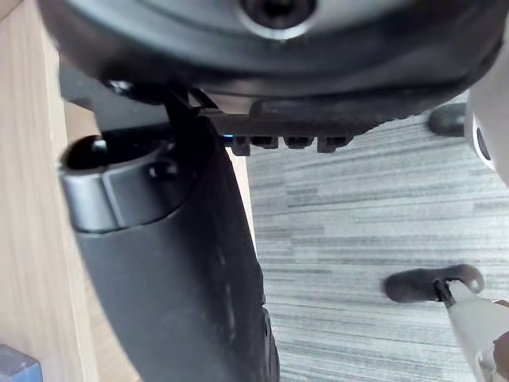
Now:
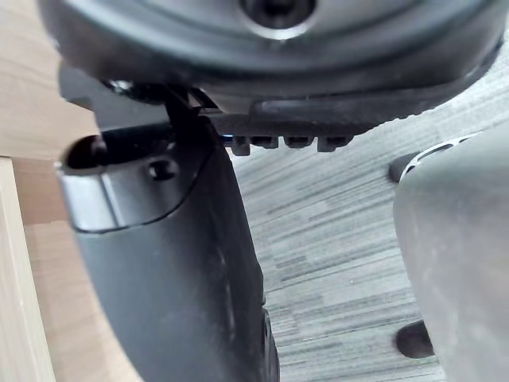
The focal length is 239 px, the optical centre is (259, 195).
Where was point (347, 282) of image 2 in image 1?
[352, 219]
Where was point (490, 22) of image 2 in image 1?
moved
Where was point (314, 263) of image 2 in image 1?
[324, 197]
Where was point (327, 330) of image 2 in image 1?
[320, 258]
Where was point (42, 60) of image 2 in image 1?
out of view
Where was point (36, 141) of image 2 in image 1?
out of view
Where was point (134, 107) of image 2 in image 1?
moved
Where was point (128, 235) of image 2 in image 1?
moved
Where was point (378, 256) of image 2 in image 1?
[390, 201]
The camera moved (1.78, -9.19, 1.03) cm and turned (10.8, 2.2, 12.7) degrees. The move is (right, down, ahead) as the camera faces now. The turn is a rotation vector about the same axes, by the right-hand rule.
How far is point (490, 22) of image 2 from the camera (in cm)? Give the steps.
Match in image 1: it moved, so can't triangulate
Estimated depth ~ 4.1 cm
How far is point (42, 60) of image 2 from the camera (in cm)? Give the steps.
Match in image 1: out of view, so can't triangulate
Estimated depth ~ 25.0 cm
